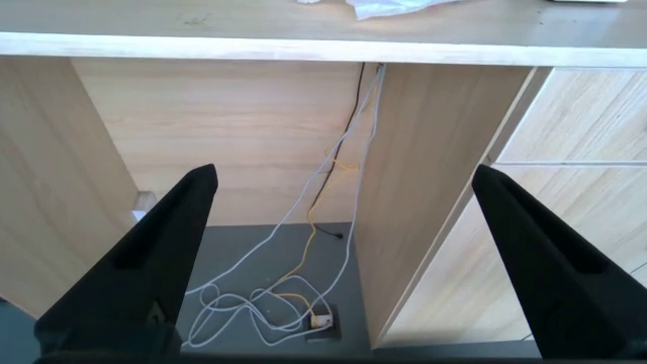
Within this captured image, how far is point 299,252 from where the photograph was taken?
119.1 centimetres

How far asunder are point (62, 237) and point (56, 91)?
324mm

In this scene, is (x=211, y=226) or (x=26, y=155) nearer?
(x=26, y=155)

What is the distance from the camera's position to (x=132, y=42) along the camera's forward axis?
280mm

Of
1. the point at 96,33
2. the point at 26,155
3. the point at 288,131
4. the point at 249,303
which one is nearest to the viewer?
the point at 96,33

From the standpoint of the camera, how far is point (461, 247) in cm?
56.2

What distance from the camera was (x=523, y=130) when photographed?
399 mm

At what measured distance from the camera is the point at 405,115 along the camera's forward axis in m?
0.68

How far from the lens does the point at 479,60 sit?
319 mm

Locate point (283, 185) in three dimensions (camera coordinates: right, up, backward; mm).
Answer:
(-129, 17, -1110)

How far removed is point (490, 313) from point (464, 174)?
50.2 cm

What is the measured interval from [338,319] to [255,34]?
3.151ft

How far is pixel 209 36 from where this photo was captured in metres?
0.28

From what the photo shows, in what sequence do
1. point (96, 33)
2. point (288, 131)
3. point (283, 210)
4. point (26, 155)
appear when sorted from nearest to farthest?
point (96, 33), point (26, 155), point (288, 131), point (283, 210)

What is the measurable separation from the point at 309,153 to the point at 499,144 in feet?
2.14

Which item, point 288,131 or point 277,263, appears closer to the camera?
point 288,131

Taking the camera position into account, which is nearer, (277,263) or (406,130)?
(406,130)

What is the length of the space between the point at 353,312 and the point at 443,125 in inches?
29.74

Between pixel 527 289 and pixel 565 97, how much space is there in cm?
36.0

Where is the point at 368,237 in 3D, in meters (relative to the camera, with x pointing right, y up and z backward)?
(0.140, -0.142, -1.014)

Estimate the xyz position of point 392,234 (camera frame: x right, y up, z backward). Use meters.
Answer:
(0.167, -0.103, -0.792)

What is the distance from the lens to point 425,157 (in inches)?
23.63

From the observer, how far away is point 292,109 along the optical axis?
0.89 m
